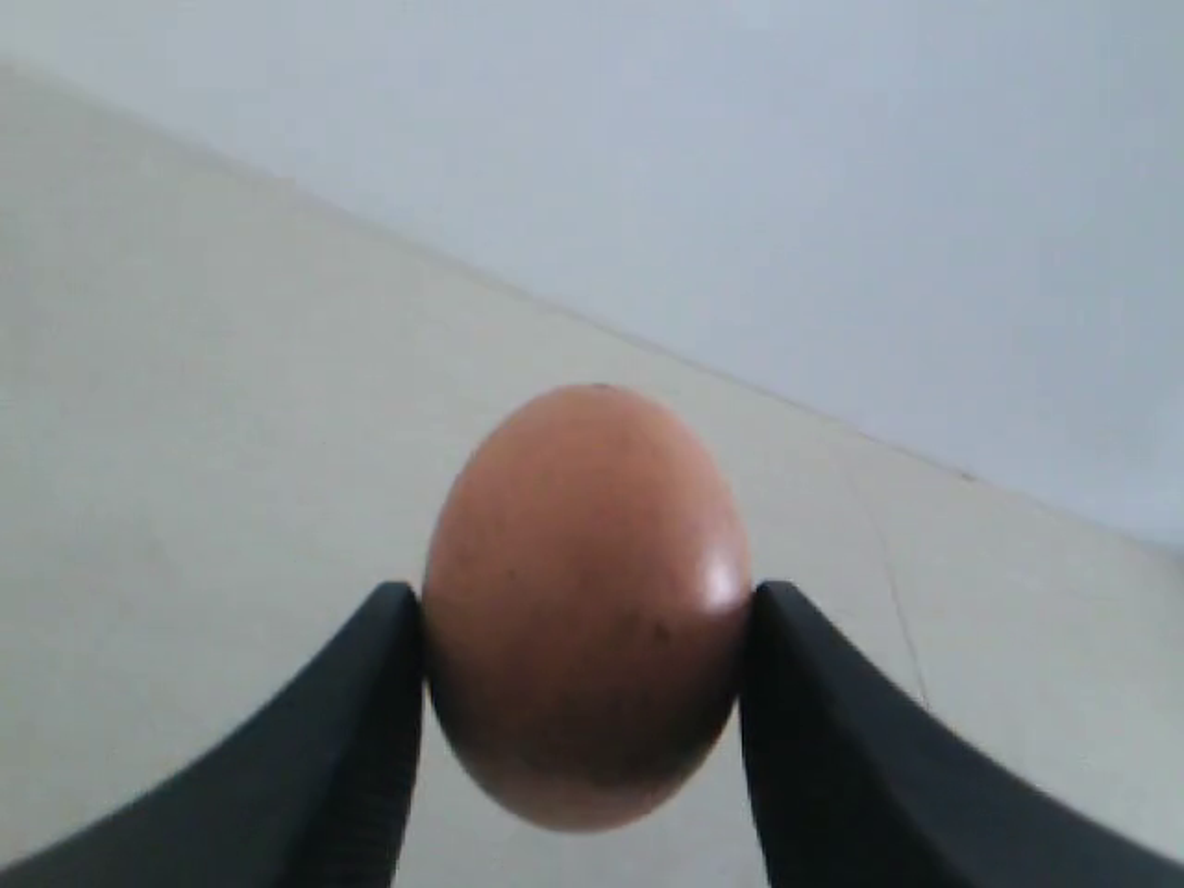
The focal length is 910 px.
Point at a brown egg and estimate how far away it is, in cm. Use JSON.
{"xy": [589, 583], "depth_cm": 10.3}
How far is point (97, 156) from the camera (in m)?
0.473
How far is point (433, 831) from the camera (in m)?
0.327
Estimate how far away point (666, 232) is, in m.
0.526
